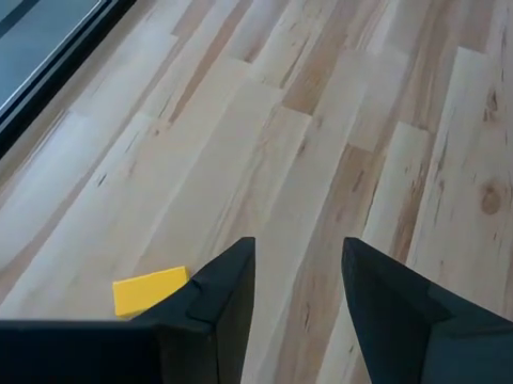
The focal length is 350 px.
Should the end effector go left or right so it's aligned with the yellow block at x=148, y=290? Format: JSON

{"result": "left"}

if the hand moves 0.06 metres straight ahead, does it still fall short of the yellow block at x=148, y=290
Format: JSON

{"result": true}

